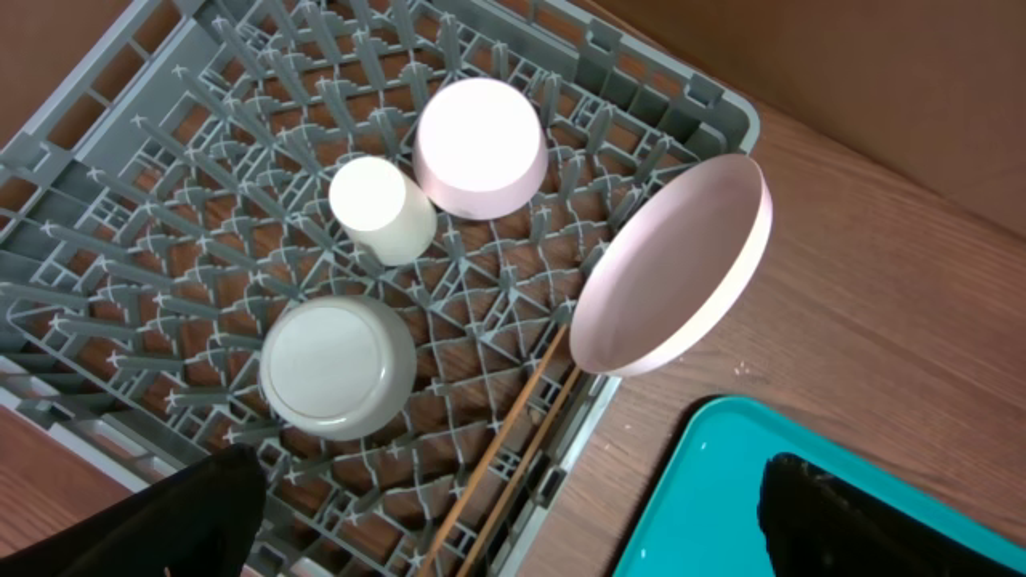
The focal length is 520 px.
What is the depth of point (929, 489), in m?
0.469
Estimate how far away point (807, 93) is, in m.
0.495
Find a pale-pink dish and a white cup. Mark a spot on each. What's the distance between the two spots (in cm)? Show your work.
Pale-pink dish: pixel (675, 270), depth ≈ 38.8 cm
White cup: pixel (337, 355), depth ≈ 37.7 cm
Difference in the image plane ≈ 25.6 cm
Depth difference = 38.8 − 37.7 = 1.1 cm
Straight-line distance = √(difference in the image plane² + depth difference²) = √(25.6² + 1.1²) = 25.6 cm
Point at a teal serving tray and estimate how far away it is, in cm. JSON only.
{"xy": [696, 536], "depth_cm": 45.3}
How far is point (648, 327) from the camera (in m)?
0.359
